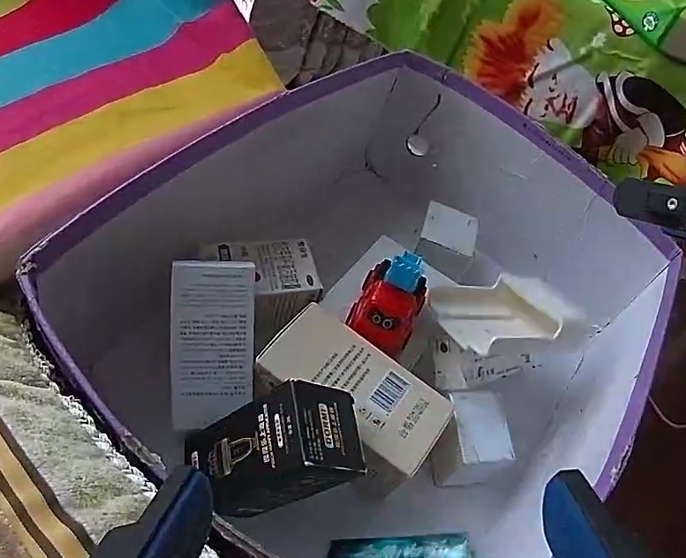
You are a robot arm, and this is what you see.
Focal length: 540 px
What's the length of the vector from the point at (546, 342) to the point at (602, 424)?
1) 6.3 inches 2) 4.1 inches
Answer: 2
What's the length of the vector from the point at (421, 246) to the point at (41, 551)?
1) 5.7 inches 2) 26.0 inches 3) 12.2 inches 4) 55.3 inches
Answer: 3
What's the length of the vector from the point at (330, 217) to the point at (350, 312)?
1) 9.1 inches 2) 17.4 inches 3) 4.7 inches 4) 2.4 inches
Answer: 3
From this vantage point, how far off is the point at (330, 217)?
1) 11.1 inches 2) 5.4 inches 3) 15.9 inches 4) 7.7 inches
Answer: 3
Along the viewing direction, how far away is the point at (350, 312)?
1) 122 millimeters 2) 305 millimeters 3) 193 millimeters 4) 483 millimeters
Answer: 2
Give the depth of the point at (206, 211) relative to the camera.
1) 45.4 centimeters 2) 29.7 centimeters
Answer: 2
